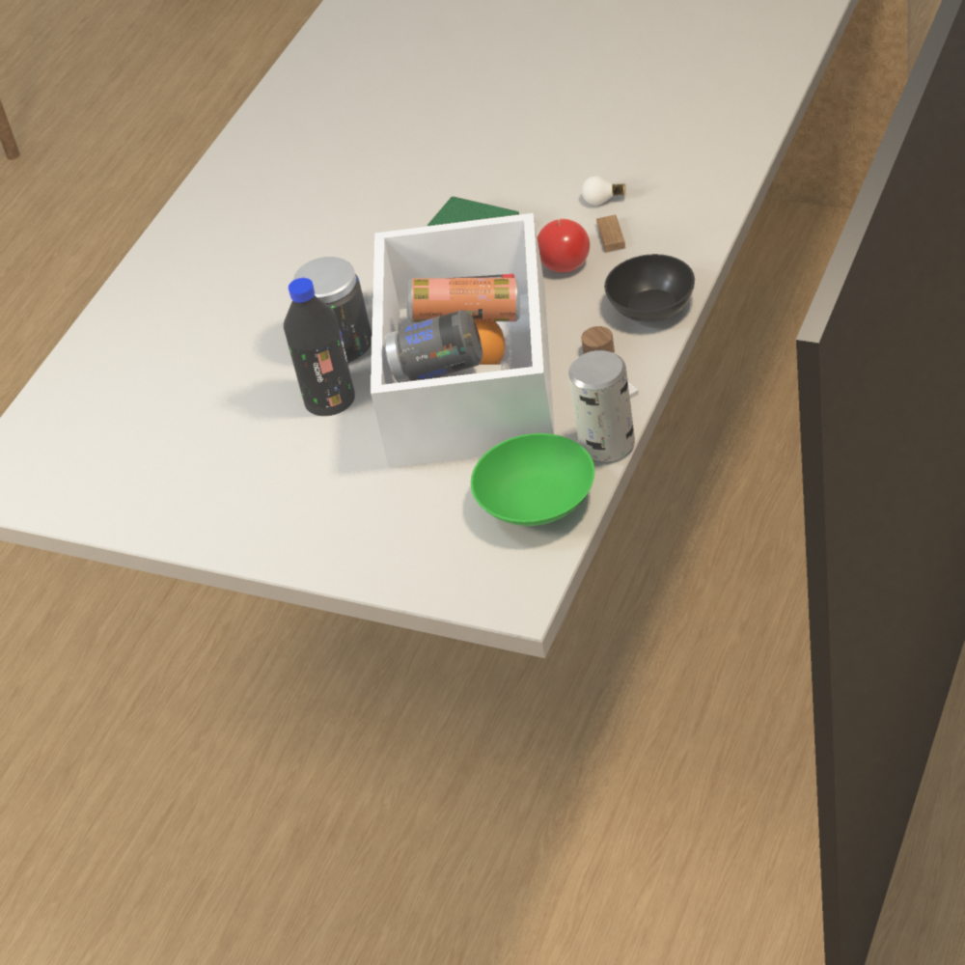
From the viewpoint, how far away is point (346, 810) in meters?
2.908

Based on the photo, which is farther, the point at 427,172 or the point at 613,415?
the point at 427,172

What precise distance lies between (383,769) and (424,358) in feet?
2.550

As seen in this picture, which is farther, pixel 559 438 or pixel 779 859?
pixel 779 859

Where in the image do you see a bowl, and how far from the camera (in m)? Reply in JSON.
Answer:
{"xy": [533, 479], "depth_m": 2.418}

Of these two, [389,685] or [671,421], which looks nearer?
[389,685]

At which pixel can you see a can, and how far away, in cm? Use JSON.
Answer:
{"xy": [602, 405], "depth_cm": 235.9}

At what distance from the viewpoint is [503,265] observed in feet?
8.623

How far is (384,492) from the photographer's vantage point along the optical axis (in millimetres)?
2442

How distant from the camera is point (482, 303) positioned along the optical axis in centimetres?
249.2

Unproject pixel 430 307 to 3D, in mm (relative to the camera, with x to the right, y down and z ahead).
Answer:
(-62, -210, 2492)

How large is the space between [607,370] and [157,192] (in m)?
1.897

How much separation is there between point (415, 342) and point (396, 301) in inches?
9.79

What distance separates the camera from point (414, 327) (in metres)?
2.419

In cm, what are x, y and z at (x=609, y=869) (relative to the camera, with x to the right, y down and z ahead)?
(16.9, 51.7, 277.5)

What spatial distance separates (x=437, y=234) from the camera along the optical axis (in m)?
2.591

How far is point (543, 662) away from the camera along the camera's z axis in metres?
3.049

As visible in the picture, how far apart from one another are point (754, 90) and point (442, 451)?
2.659ft

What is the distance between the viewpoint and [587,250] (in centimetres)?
265.9
